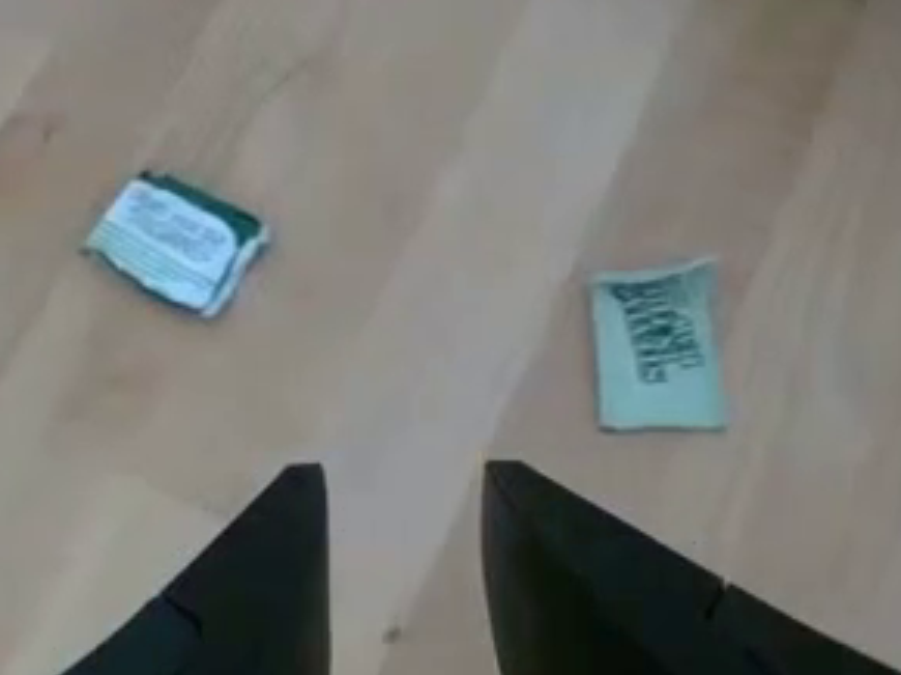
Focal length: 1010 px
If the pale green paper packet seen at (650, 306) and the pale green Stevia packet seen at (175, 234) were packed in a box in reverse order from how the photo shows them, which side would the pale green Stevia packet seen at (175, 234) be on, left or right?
right
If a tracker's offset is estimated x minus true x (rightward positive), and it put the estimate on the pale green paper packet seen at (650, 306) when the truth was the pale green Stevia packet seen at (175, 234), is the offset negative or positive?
positive
